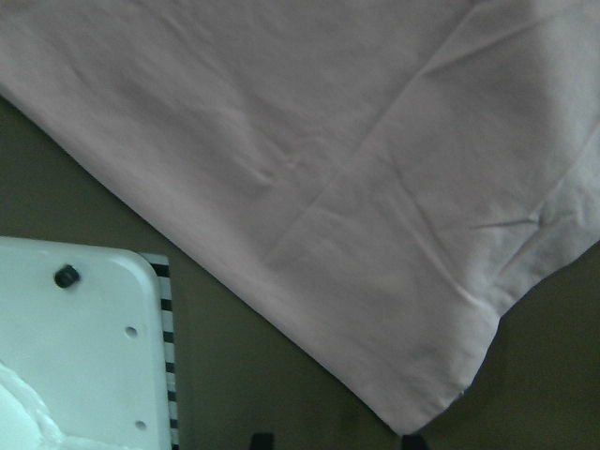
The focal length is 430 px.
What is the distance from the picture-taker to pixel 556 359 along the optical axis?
202mm

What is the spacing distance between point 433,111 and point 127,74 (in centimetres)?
13.3

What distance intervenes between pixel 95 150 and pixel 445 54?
0.160 meters

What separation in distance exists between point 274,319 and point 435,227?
0.295ft

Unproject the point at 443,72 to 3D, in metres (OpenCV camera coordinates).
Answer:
(0.057, -0.060, 0.172)

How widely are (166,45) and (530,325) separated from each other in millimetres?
205

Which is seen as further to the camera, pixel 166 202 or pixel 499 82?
pixel 166 202

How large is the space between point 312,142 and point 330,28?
4.6 cm

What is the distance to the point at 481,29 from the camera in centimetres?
16.6

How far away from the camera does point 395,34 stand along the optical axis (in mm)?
171

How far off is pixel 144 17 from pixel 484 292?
191 millimetres

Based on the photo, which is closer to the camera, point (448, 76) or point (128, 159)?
point (448, 76)

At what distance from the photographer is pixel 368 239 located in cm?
19.7

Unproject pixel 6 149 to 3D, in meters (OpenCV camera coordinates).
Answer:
(-0.144, -0.036, 0.210)

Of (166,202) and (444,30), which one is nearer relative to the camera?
(444,30)

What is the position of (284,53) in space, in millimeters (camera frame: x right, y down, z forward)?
(-7, -70, 179)

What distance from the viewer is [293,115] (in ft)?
0.608

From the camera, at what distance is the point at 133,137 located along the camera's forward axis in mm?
199

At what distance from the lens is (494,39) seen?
0.166 metres

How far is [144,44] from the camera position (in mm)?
187

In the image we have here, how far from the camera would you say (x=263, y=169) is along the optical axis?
0.639 ft
